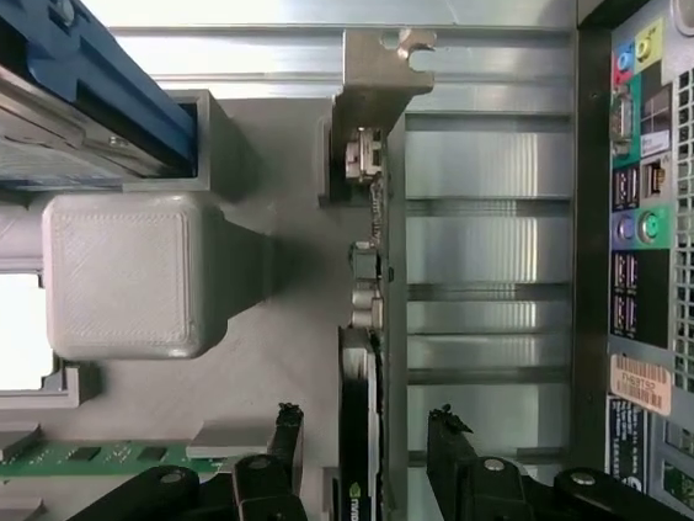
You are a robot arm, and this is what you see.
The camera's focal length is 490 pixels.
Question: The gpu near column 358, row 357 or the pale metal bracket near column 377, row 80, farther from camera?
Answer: The gpu is farther.

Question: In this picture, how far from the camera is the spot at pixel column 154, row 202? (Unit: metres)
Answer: The spot at pixel column 154, row 202 sits about 0.081 meters away.

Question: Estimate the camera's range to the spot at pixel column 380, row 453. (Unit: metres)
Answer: Around 0.146 meters.

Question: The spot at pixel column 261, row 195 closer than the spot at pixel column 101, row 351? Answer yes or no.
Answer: no

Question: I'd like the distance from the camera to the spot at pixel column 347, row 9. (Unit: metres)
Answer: Roughly 0.227 meters.

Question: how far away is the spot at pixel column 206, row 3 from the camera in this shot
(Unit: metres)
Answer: Its depth is about 0.227 meters.

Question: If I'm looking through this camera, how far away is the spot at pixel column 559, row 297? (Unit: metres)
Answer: Approximately 0.229 meters.

